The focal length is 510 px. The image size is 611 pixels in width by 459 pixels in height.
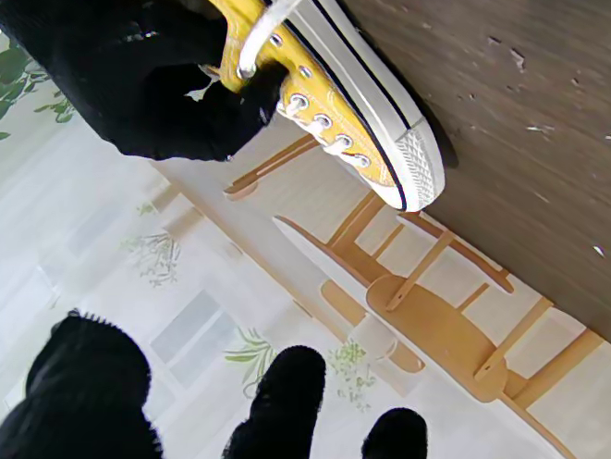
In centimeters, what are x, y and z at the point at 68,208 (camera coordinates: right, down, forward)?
(-31.9, -2.6, 71.1)

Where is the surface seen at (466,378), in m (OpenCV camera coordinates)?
(0.145, 0.134, 0.437)

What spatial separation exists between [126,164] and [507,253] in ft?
1.666

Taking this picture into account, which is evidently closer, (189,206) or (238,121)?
(238,121)

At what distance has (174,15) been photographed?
252mm

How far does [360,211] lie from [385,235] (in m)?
0.043

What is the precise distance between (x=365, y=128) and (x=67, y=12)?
0.153m

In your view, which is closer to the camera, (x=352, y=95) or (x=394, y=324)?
(x=352, y=95)

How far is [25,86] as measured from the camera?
0.861 meters

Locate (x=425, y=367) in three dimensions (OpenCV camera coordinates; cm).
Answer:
(11.2, 12.9, 45.4)

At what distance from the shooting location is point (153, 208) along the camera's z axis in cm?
65.7

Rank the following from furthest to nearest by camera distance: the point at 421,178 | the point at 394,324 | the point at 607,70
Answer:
the point at 394,324 → the point at 421,178 → the point at 607,70

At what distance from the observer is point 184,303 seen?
1.938 ft

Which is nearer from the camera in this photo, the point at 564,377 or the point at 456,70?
the point at 456,70

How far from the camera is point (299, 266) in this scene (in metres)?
0.551

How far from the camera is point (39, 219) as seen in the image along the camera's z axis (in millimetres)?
725

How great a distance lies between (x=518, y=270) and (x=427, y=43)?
26.8 cm

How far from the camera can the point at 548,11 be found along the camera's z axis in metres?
0.160

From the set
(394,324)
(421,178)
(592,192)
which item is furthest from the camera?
(394,324)

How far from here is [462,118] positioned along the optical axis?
0.271 meters

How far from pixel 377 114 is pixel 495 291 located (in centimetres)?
25.1

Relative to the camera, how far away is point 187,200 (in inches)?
25.34

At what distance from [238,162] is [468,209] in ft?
1.060
